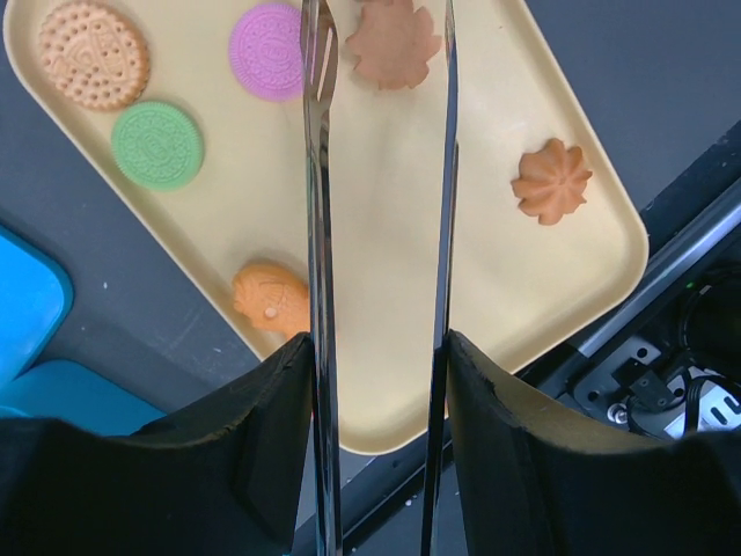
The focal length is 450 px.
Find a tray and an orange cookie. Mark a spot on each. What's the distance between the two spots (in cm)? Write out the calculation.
Tray: pixel (530, 283), depth ≈ 26.9 cm
Orange cookie: pixel (94, 51), depth ≈ 21.4 cm
Gap in the image plane ≈ 25.3 cm
Depth gap = 26.9 - 21.4 = 5.5 cm
Total distance = sqrt(gap in the image plane^2 + depth gap^2) = sqrt(25.3^2 + 5.5^2) = 25.9 cm
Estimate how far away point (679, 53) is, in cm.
24.3
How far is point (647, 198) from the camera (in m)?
0.264
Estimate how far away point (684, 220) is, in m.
0.271
